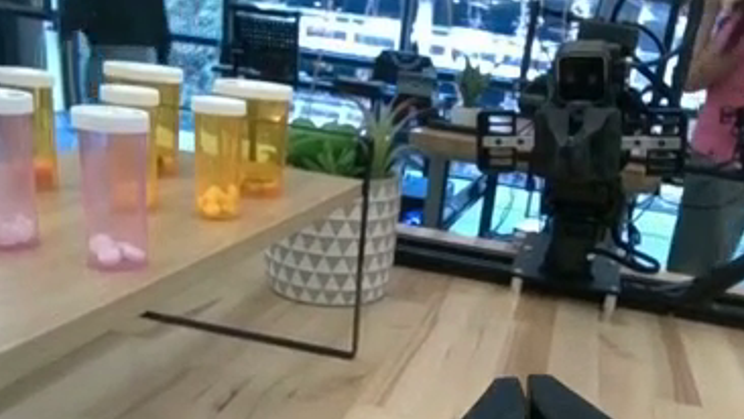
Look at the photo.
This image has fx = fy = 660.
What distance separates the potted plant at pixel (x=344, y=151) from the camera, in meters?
about 0.623 meters
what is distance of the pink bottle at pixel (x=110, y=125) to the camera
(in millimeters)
about 238 millimeters
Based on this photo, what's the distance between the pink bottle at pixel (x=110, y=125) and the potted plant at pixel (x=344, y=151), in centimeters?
about 39.2 centimeters
